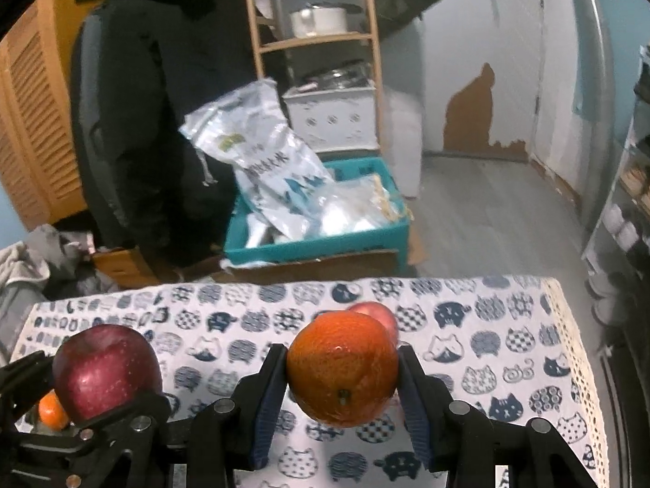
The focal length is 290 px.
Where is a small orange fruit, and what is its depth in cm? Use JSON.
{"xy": [343, 361], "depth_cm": 9.4}
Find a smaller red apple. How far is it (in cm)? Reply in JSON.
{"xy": [100, 367], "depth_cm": 9.2}
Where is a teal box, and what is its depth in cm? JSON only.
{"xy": [392, 237], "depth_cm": 50.7}
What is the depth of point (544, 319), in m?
0.300
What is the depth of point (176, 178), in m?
0.571
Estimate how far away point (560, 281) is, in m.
0.788
